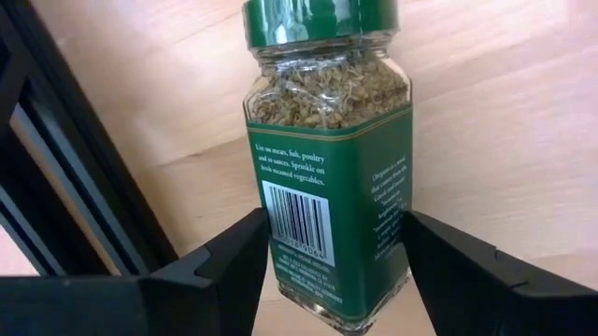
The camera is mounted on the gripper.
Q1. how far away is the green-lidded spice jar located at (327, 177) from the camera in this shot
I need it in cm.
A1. From where the picture was taken, the green-lidded spice jar located at (327, 177) is about 8.1 cm away.

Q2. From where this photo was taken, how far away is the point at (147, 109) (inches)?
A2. Measured from the camera, the point at (147, 109) is 5.4 in away.

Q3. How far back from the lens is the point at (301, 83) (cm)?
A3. The distance from the camera to the point at (301, 83) is 7.9 cm.

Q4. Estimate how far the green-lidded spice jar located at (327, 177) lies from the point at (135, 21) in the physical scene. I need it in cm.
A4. The distance of the point at (135, 21) from the green-lidded spice jar located at (327, 177) is about 10.6 cm.

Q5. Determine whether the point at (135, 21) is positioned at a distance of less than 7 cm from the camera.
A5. No.

